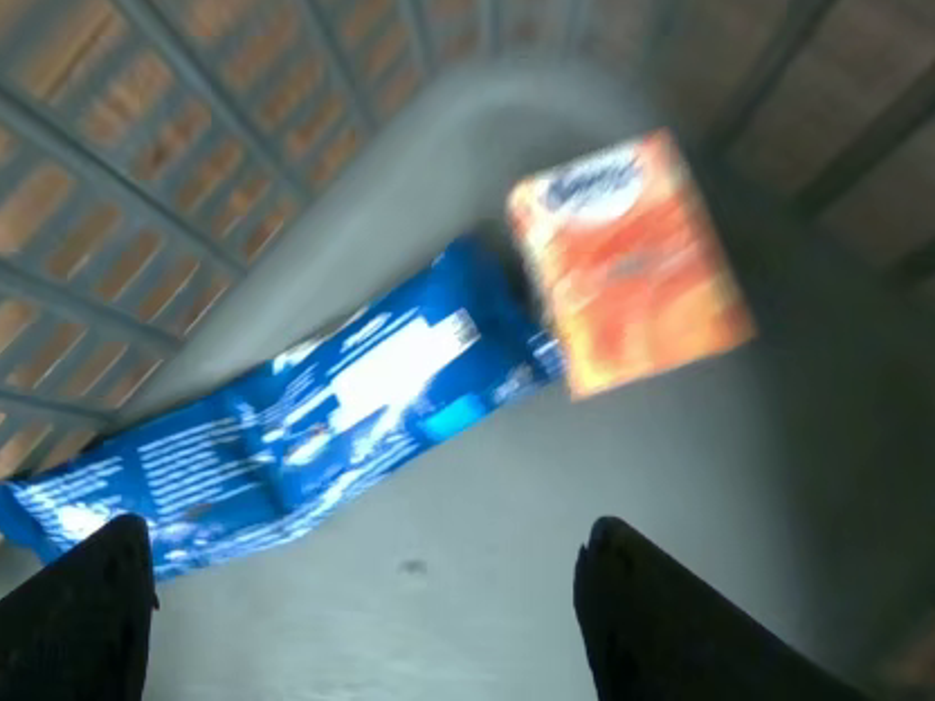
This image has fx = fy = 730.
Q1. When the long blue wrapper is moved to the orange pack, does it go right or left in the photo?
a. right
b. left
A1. a. right

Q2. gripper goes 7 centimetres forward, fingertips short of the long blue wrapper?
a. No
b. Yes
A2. b. Yes

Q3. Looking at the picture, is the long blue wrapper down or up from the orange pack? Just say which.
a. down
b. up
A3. a. down

